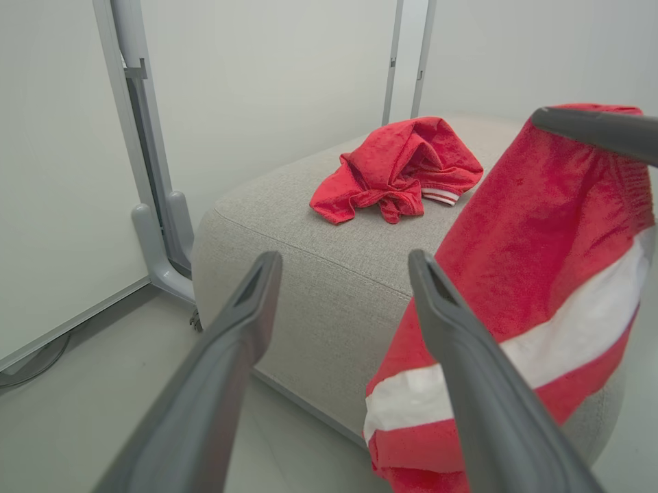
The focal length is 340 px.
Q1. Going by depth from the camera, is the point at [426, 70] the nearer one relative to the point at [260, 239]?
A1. no

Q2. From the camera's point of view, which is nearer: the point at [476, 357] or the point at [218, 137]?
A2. the point at [476, 357]

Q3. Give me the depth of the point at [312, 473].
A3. 49.4cm

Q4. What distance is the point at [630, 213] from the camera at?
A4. 13.7cm

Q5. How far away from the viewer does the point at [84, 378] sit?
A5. 62.1cm

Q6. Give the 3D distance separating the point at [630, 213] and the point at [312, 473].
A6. 52.4cm

